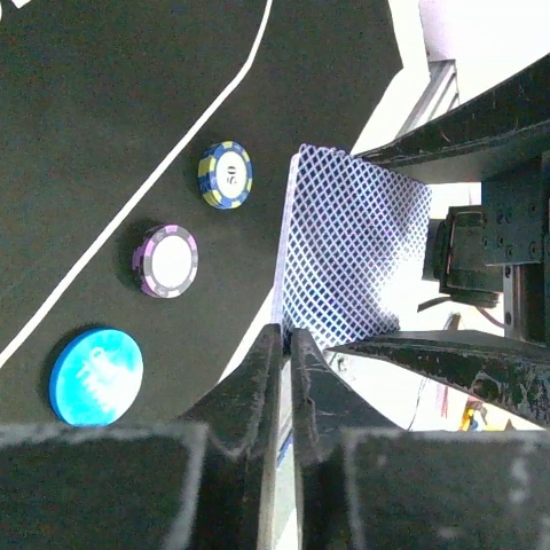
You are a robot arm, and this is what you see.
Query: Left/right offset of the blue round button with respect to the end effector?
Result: left by 9.3 centimetres
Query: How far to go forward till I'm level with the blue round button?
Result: approx. 3.7 centimetres
